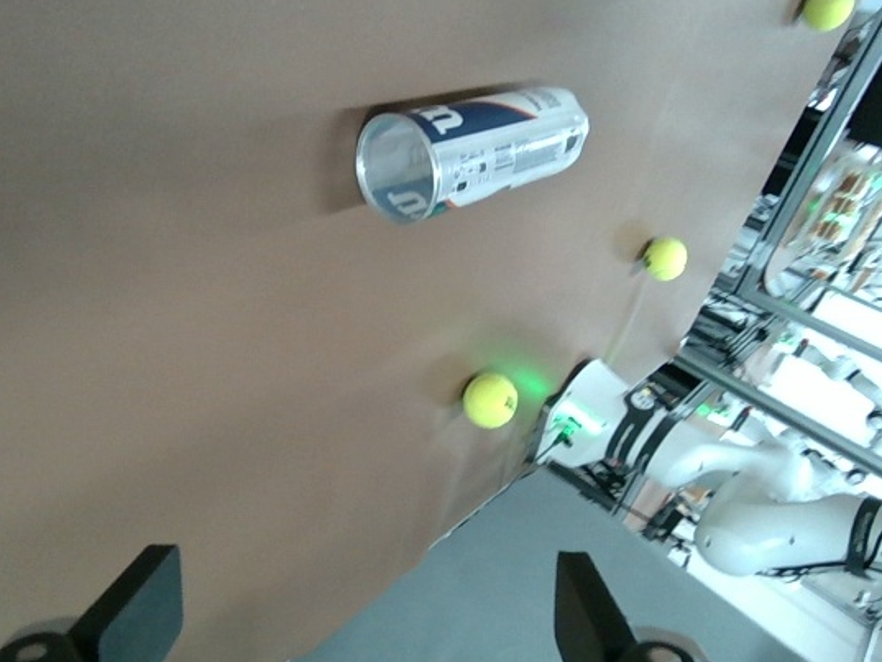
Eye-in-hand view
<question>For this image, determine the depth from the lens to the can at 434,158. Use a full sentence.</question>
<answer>The range from the camera to the can at 434,158 is 41.6 cm.</answer>
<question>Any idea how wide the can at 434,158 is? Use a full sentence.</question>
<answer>In reality, the can at 434,158 is 6.7 cm wide.</answer>
